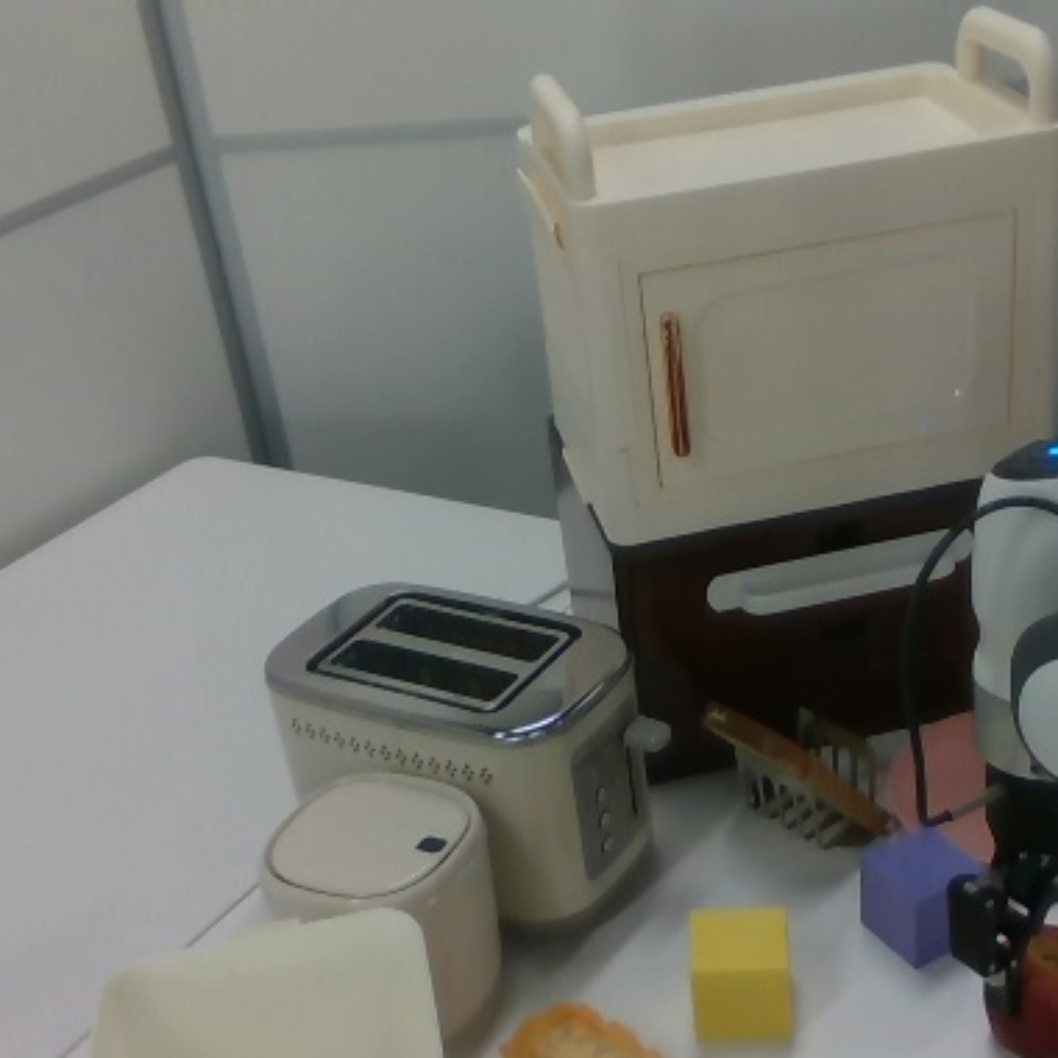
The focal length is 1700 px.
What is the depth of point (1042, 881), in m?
0.981
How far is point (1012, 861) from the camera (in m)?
0.969
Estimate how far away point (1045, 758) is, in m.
0.794
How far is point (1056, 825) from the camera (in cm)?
94.4
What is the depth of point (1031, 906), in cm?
98.4
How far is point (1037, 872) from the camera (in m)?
0.978
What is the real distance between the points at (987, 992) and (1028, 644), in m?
0.302
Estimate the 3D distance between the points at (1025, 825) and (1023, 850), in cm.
1.8
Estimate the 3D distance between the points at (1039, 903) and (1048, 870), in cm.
2.0
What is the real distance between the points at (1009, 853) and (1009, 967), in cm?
7.4
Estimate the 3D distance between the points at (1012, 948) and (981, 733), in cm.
13.8
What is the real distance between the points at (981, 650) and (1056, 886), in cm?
15.6
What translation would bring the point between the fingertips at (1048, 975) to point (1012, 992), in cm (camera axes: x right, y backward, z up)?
-3.0, 3.7, -0.3
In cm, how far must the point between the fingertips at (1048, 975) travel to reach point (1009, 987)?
4.8
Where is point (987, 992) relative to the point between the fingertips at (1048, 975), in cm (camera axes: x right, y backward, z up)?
-4.3, 2.7, -0.5
